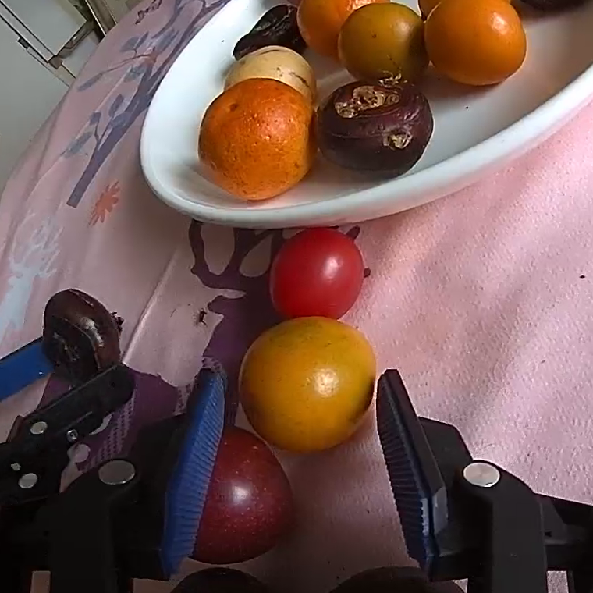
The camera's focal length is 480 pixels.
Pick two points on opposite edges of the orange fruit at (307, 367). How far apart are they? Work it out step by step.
Physical size ≈ 3.6 cm
Edges: (307, 317), (307, 451)
Apparent size = 451 - 317 = 134 px
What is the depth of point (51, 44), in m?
1.236
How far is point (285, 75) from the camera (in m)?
0.191
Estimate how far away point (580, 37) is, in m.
0.146
